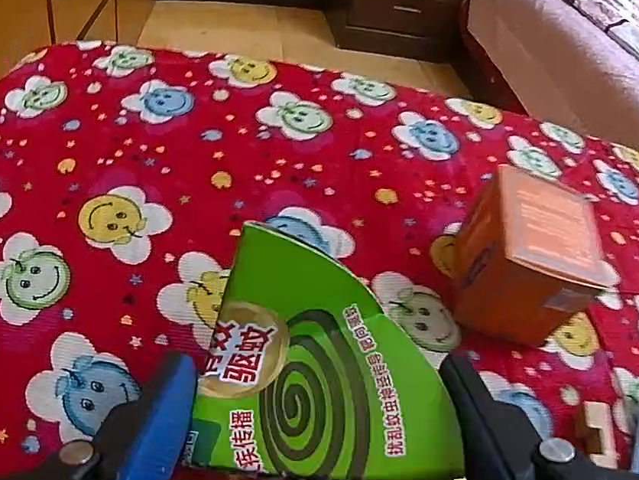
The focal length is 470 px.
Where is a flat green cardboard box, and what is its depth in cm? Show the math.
Pixel: (320, 376)
Edge pixels: (211, 342), (441, 378)
Span in pixels = √((441 - 211)² + (378 - 342)²) = 233 px
Real span ≈ 5.4 cm
Distance = focal length × real span / span in pixels = 470 × 5.4 / 233 = 10.9 cm
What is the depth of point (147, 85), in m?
0.240
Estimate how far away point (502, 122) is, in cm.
28.5
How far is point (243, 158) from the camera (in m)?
0.214
